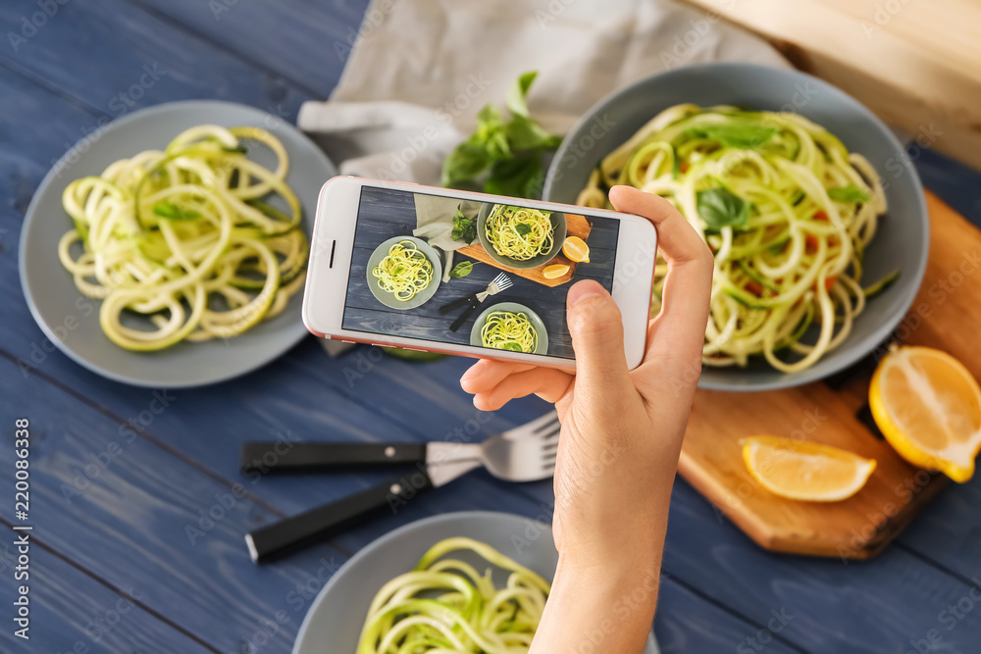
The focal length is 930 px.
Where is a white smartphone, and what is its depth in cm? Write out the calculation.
Location: (468, 271)
Edge pixels: (309, 262), (650, 279)
Size in the image = sqrt((650 - 309)^2 + (279 - 262)^2) = 341 px
Physical size: about 15.8 cm
Distance = focal length * physical size / size in the image = 930 * 15.8 / 341 = 43.1 cm
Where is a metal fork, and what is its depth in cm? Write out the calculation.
Location: (395, 493)
Edge pixels: (245, 537), (557, 440)
Size in the image = sqrt((557 - 245)^2 + (537 - 440)^2) = 327 px
Physical size: about 19.7 cm
Distance = focal length * physical size / size in the image = 930 * 19.7 / 327 = 56.0 cm
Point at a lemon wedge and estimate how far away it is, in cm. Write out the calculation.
Location: (805, 469)
Edge pixels: (743, 457), (867, 479)
Size in the image = sqrt((867 - 743)^2 + (479 - 457)^2) = 126 px
Physical size: about 7.3 cm
Distance = focal length * physical size / size in the image = 930 * 7.3 / 126 = 53.9 cm
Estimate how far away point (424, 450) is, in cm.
56.3
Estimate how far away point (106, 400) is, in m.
0.582
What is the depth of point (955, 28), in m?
0.536
